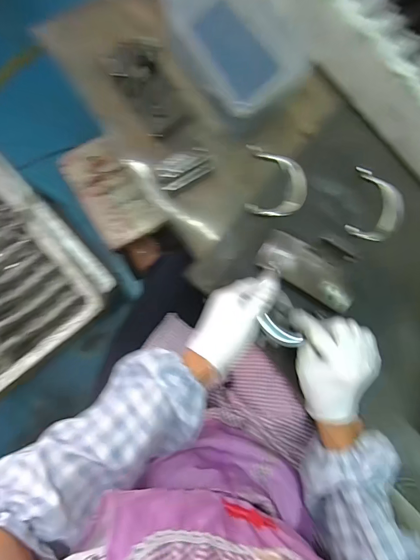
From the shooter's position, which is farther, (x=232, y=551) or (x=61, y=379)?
(x=61, y=379)

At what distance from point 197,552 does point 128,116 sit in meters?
0.49

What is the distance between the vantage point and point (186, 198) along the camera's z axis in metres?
0.50

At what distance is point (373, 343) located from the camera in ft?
1.30

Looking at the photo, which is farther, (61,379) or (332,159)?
(61,379)

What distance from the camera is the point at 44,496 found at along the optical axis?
1.001 ft

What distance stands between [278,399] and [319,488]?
0.436 feet

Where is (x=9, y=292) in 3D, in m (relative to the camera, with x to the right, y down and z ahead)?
(-0.354, 0.023, 0.623)

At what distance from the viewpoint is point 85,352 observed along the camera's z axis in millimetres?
1239

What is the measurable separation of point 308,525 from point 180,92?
1.958 ft

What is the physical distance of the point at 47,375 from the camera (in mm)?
1192

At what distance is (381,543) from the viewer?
0.35 m

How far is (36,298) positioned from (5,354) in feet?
0.35

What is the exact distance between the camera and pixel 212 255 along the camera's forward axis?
19.10 inches

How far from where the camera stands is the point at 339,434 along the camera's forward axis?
1.301 feet

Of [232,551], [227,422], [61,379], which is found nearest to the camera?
[232,551]

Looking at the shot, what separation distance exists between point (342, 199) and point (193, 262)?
0.731 feet

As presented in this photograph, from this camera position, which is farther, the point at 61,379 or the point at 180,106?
the point at 61,379

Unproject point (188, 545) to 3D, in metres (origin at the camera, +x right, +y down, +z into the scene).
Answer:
(-0.015, 0.191, 0.254)

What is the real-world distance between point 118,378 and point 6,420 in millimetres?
963

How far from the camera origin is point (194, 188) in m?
0.50

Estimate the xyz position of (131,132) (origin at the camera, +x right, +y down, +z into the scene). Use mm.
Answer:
(-111, -208, 496)

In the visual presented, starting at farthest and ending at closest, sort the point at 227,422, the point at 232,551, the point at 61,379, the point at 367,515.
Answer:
1. the point at 61,379
2. the point at 227,422
3. the point at 367,515
4. the point at 232,551
